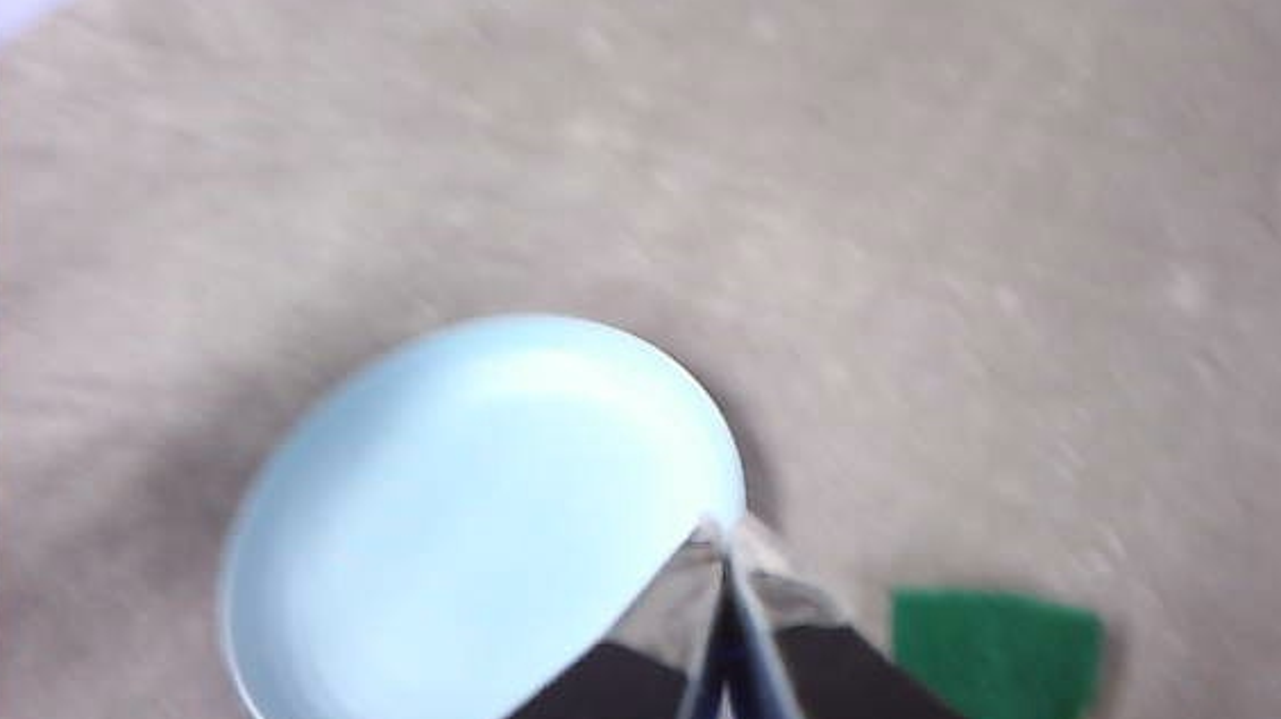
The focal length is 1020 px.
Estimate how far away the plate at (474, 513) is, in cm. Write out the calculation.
True size ≈ 19.9 cm
Edges: (244, 698), (663, 355)
Apparent size = sqrt((663 - 244)^2 + (698 - 355)^2) = 541 px
Depth = focal length * true size / apparent size = 1020 * 19.9 / 541 = 37.5 cm
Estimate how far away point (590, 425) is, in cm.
43.6
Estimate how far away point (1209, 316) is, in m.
0.432
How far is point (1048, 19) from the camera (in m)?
0.575
